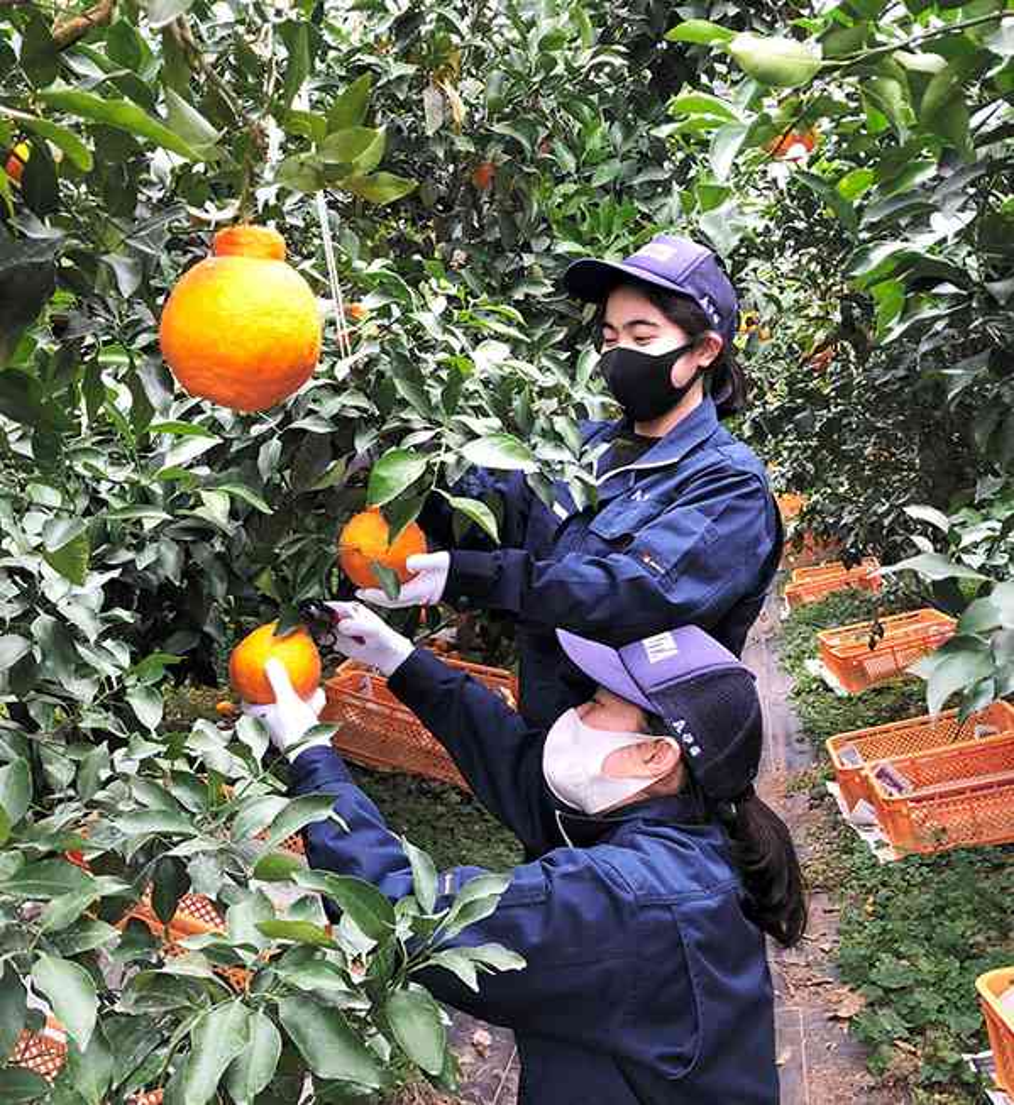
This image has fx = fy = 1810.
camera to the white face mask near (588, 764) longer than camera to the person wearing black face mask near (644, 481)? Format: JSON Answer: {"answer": false}
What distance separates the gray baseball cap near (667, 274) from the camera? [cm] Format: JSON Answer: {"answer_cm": 227.3}
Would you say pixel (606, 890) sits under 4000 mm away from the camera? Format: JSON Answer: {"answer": true}
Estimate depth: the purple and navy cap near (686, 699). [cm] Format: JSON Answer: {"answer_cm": 186.0}
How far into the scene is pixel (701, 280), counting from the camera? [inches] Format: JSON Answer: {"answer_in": 90.7}
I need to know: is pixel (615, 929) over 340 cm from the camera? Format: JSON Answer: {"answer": false}
